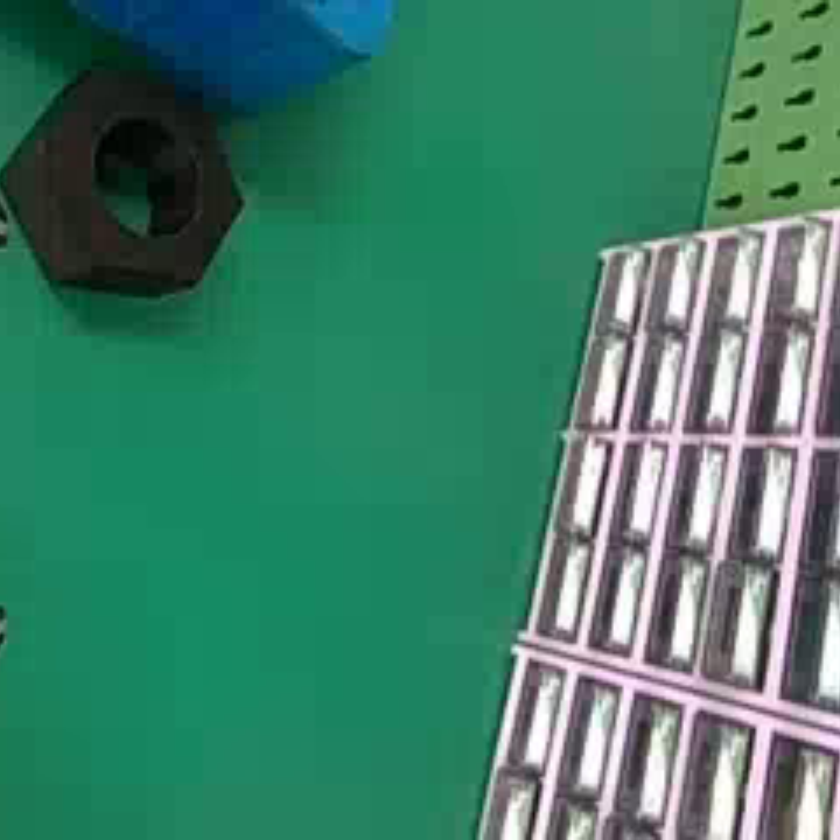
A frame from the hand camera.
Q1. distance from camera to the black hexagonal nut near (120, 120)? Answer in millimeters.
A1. 312 mm

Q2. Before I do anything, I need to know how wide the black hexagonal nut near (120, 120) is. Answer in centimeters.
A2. 8.6 cm

